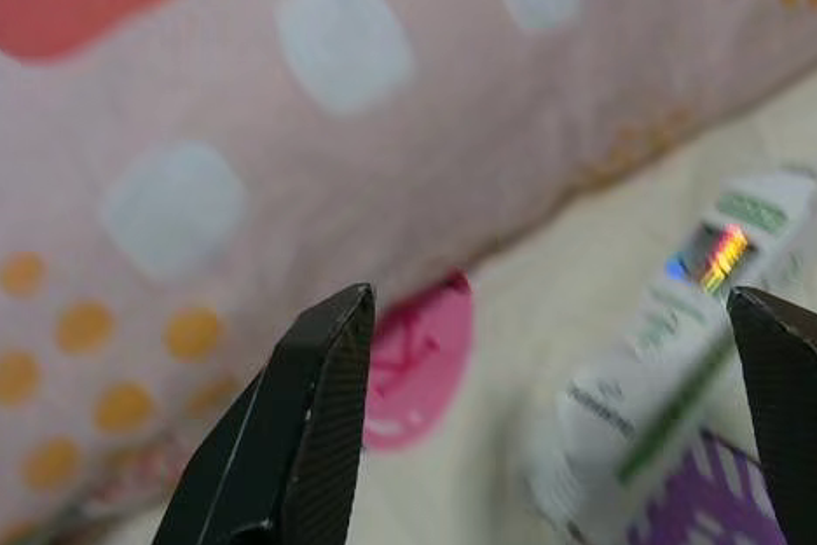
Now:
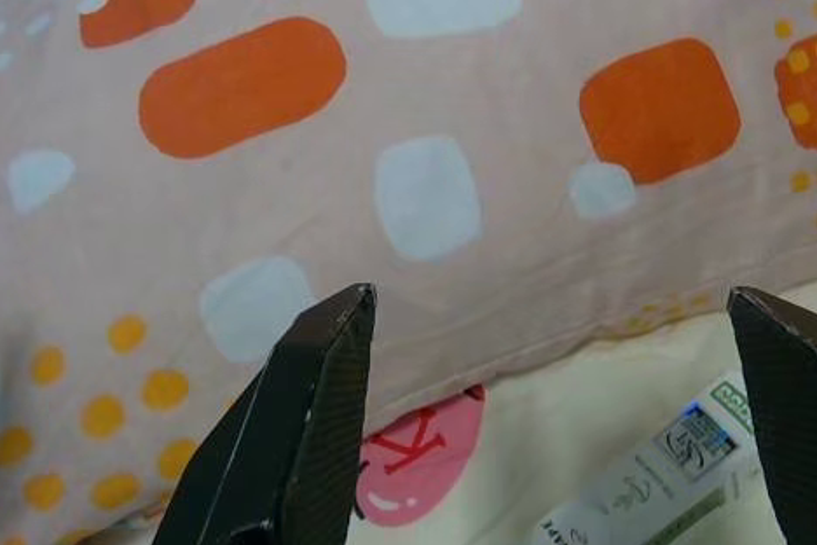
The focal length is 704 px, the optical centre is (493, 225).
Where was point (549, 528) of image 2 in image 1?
[574, 393]
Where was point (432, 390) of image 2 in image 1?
[404, 274]
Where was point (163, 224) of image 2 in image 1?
[39, 139]
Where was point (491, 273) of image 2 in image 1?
[438, 115]
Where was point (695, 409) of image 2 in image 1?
[704, 228]
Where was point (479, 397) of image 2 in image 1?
[463, 289]
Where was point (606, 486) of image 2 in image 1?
[627, 330]
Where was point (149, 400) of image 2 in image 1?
[67, 345]
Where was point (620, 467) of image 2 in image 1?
[638, 307]
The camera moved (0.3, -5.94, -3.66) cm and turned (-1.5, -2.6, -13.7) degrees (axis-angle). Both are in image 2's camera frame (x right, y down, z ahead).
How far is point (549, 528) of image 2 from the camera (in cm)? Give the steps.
Match in image 1: (574, 393)
Lens distortion: small
With the camera's turn undone = (574, 393) rotated by (1.5, 2.6, 13.7) degrees = (566, 393)
Parallax in y = 393 − 528 = -135 px
Pixels from centre = 393 − 225 = 168 px
Depth = (focal length × move down − pixels from centre × move ahead) / parallax = (704 × (-5.94) − 168 × (-3.66)) / (-135) = (-4181.76 − (-614.88)) / (-135) = -3566.88 / (-135) = 26.4 cm
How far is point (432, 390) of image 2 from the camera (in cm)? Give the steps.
Match in image 1: (404, 274)
Lens distortion: small
With the camera's turn undone = (404, 274) rotated by (1.5, 2.6, 13.7) degrees = (429, 237)
Parallax in y = 237 − 390 = -153 px
Pixels from centre = 237 − 225 = 12 px
Depth = (focal length × move down − pixels from centre × move ahead) / parallax = (704 × (-5.94) − 12 × (-3.66)) / (-153) = (-4181.76 − (-43.92)) / (-153) = -4137.84 / (-153) = 27.0 cm
